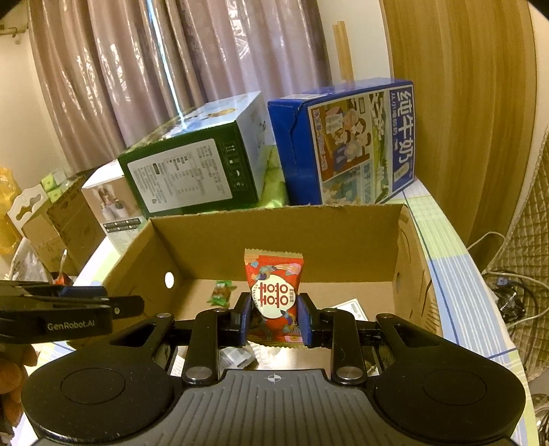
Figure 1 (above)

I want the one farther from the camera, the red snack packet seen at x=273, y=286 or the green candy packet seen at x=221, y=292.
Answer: It would be the green candy packet.
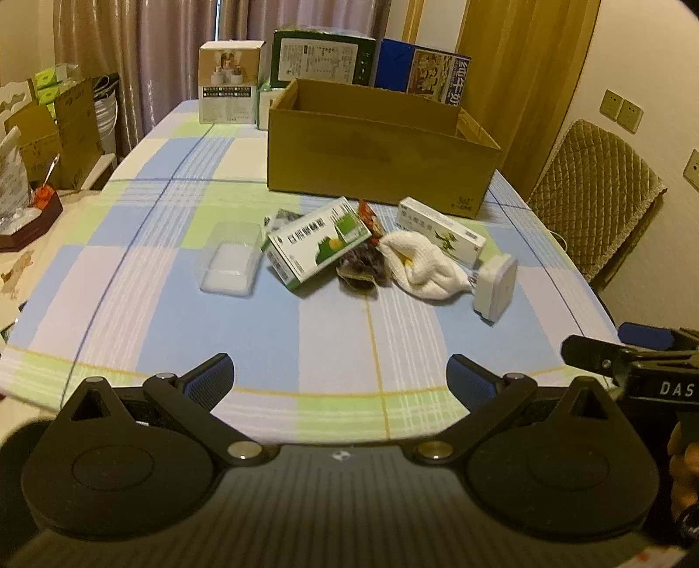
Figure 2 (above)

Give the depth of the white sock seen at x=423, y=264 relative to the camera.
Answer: 33.5 cm.
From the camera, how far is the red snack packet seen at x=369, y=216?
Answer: I'd say 39.5 cm.
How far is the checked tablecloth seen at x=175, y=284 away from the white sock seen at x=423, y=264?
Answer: Straight line: 26.6 cm.
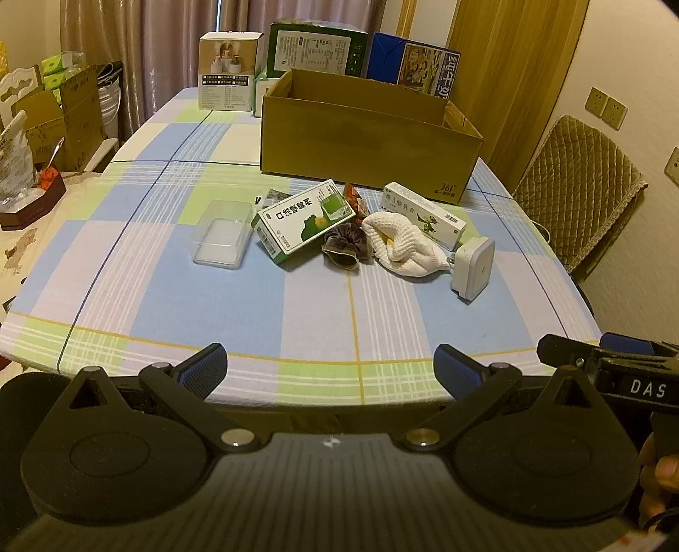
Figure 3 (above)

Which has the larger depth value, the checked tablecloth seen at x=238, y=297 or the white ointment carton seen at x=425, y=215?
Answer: The white ointment carton is the farther one.
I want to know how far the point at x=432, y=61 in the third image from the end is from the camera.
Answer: Around 37.2 cm.
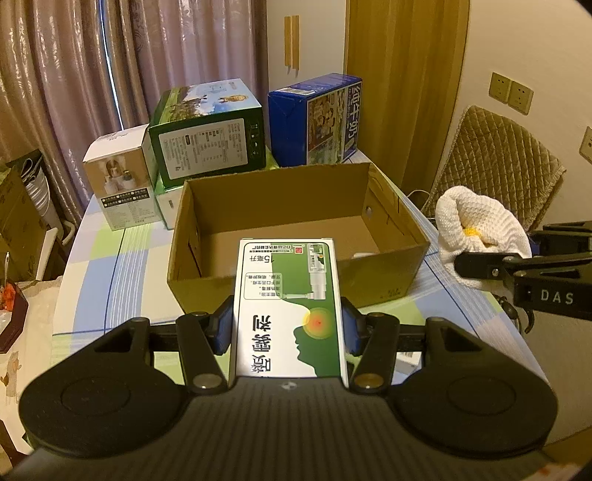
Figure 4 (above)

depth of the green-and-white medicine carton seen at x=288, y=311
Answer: The camera is 13.2 cm from the green-and-white medicine carton seen at x=288, y=311.
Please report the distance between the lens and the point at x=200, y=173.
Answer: Depth: 48.6 cm.
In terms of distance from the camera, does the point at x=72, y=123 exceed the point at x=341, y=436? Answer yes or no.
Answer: yes
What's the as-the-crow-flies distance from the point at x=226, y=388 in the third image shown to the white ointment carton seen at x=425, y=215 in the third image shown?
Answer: My estimate is 32.8 cm.
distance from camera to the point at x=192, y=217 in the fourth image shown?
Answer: It's 44.9 cm away.
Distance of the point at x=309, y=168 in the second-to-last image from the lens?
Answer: It's 47.8 cm away.
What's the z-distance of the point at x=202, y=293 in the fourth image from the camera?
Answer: 31.4 cm, roughly.
